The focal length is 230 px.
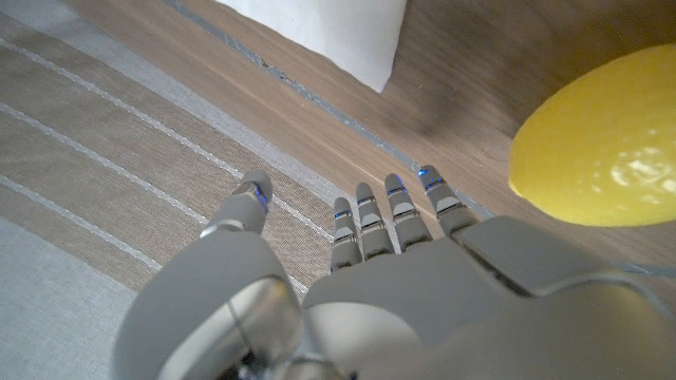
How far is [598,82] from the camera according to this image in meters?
0.09

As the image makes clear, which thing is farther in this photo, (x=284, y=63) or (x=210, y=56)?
(x=210, y=56)

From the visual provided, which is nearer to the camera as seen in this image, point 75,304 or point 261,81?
point 261,81

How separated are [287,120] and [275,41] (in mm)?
144

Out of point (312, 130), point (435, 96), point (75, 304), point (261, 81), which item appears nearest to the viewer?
point (435, 96)

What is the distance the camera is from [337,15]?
0.488 feet

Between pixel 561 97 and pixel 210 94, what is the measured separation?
0.50m

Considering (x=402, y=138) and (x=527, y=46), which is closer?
(x=527, y=46)

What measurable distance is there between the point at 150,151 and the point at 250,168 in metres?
0.20

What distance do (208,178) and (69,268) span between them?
27.8 cm

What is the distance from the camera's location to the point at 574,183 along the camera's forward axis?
9.3 centimetres

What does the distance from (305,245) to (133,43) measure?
485mm

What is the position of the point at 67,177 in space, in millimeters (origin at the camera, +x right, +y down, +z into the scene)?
(-507, -32, 449)

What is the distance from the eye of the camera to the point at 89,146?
1.515 feet

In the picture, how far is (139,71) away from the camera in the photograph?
1.623 ft

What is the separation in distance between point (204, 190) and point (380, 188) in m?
0.35

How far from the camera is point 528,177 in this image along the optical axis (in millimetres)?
110

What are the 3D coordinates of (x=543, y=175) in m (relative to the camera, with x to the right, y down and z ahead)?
(0.092, -0.008, 0.102)

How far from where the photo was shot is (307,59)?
0.21 meters

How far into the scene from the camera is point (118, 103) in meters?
0.48

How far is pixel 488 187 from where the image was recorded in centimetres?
21.8

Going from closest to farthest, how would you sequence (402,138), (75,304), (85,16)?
1. (402,138)
2. (75,304)
3. (85,16)

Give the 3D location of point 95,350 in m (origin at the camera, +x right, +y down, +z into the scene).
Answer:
(-0.417, 0.250, 0.414)
